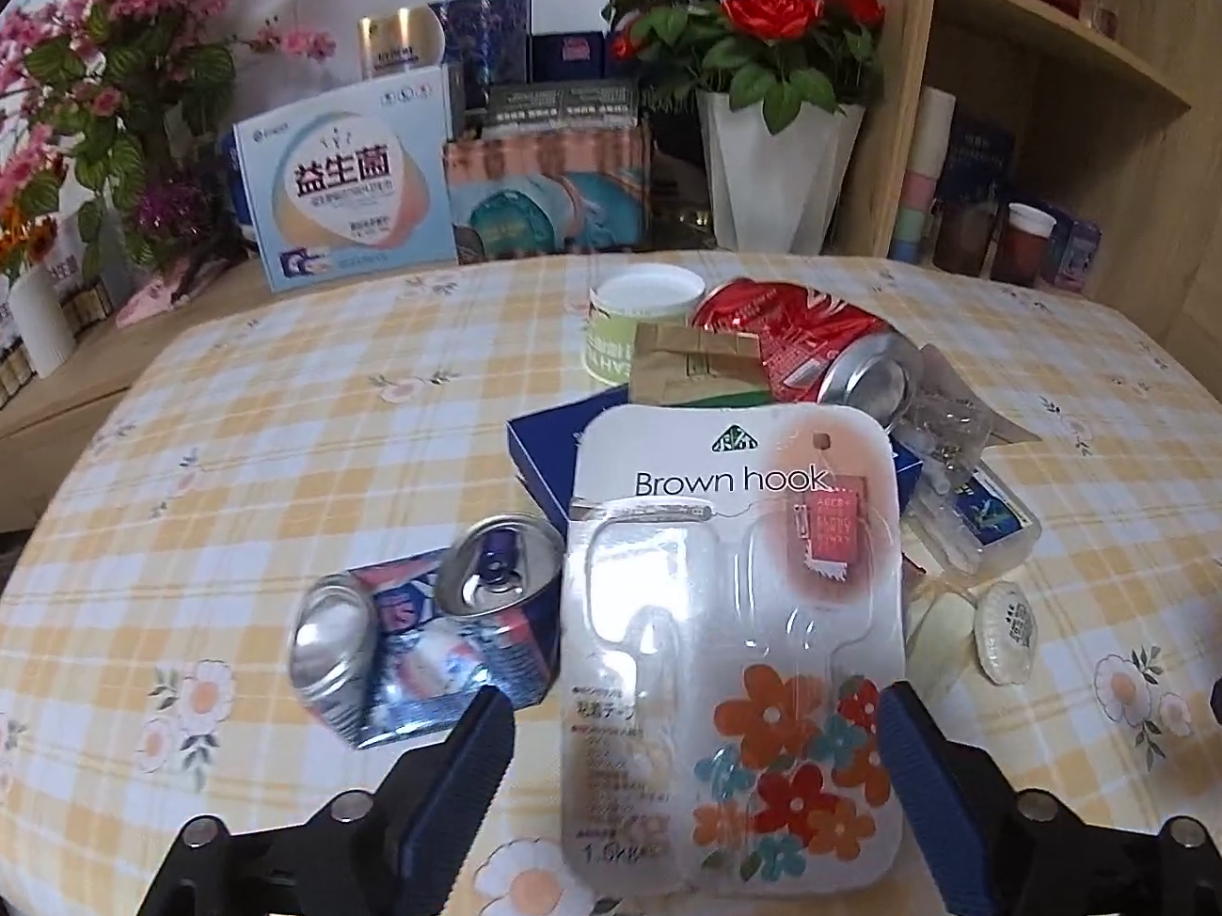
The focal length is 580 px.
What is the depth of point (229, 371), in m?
0.361
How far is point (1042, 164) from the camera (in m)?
0.680
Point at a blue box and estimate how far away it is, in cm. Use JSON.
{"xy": [555, 452], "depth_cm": 23.5}
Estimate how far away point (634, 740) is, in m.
0.172
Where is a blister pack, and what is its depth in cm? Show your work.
Location: (738, 636)
Edge pixels: (561, 651), (905, 649)
Size in the image = √((905 − 561)² + (651 − 649)²) = 344 px
Actual size ≈ 11.0 cm
Depth = focal length × actual size / size in the image = 580 × 11.0 / 344 = 18.5 cm
